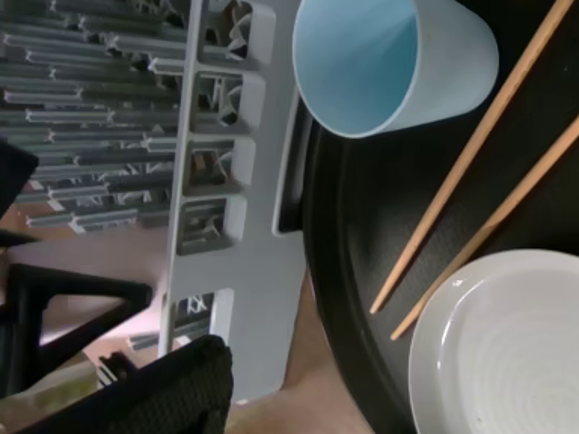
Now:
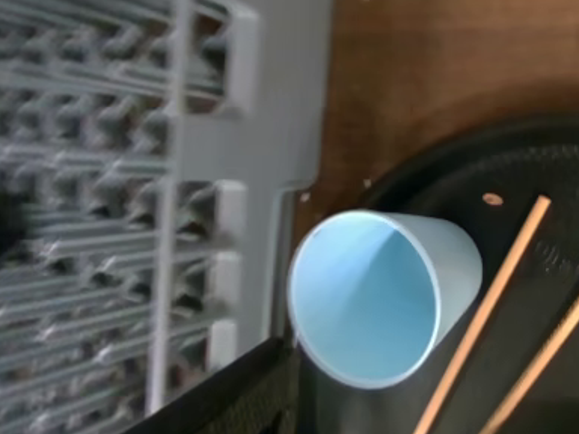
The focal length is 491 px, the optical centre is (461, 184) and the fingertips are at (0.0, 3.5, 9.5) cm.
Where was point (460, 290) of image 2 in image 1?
[469, 85]
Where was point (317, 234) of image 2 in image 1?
out of view
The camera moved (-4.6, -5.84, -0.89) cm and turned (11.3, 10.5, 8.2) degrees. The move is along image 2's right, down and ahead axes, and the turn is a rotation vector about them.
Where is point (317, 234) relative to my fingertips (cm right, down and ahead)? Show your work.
In image 1: out of view, so can't triangulate
Depth ≈ 22.0 cm
Right of the camera = (x − centre x) × depth ÷ focal length = (317 − 461) × 22.0 ÷ 491 = -6.5 cm
Down from the camera = (y − centre y) × depth ÷ focal length = (234 − 184) × 22.0 ÷ 491 = 2.2 cm
From the fingertips = (right, down, depth) − fingertips = (-6.5, 2.2, 22.0) − (0.0, 3.5, 9.5) = (-6.5, -1.3, 12.5) cm
Would the fingertips close on that exact spot? no
